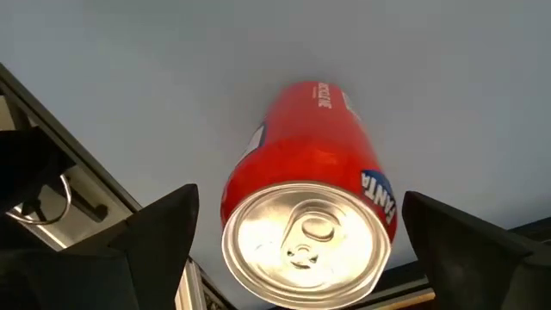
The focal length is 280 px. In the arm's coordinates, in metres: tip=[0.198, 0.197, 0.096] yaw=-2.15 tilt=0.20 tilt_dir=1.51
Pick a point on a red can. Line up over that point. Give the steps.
Red can: at (308, 209)
Where the gripper would land: (304, 204)
Gap right in the image ≈ 0.002 m
Gap up in the image ≈ 0.008 m
Image right, in the arm's axes = (cos(yaw), sin(yaw)) = (cos(-2.15), sin(-2.15)) = (-0.547, -0.837)
Image up, in the arm's axes = (-sin(yaw), cos(yaw)) = (0.837, -0.547)
Move = gap right × image right + gap up × image up = 0.002 × (-0.547, -0.837) + 0.008 × (0.837, -0.547) = (0.006, -0.006) m
New position = tip + move = (0.198, 0.197) + (0.006, -0.006) = (0.204, 0.191) m
Distance to move = √(0.006² + (-0.006)²) = 0.008 m
Lined up to begin with (within 0.02 m)? 0.008 < 0.02, so yes
